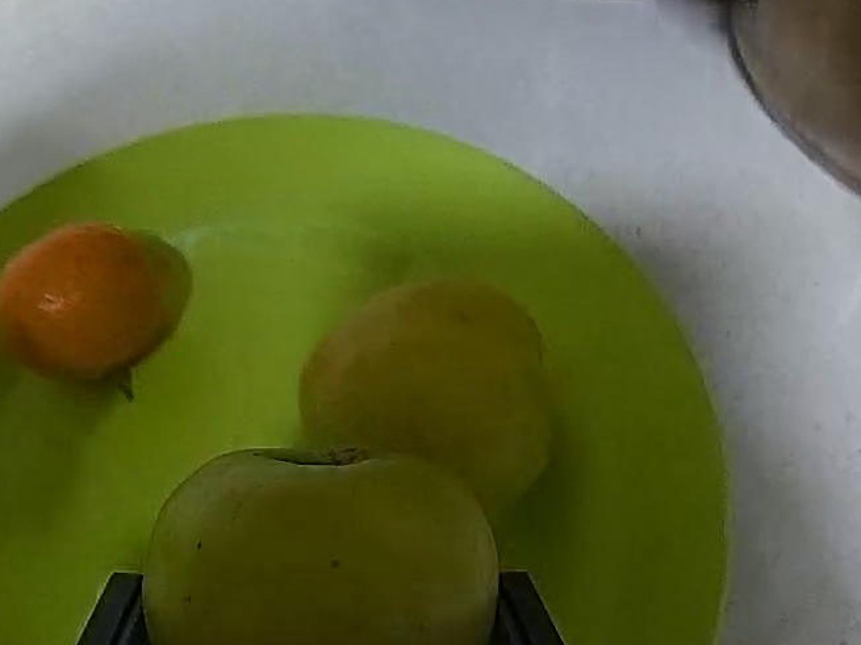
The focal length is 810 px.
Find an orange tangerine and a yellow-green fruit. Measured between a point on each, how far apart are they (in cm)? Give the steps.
Orange tangerine: at (84, 298), depth ~ 17.6 cm
Yellow-green fruit: at (426, 390), depth ~ 13.7 cm
Offset in the image plane ~ 7.3 cm
Depth offset = 17.6 - 13.7 = 3.9 cm
Distance = sqrt(offset in the image plane**2 + depth offset**2) = sqrt(7.3**2 + 3.9**2) = 8.3 cm
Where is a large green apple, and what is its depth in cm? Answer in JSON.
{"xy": [321, 607], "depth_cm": 8.9}
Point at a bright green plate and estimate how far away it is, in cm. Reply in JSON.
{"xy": [650, 311], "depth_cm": 16.9}
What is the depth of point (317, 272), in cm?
20.8
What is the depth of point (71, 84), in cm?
28.6
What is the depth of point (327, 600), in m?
0.089
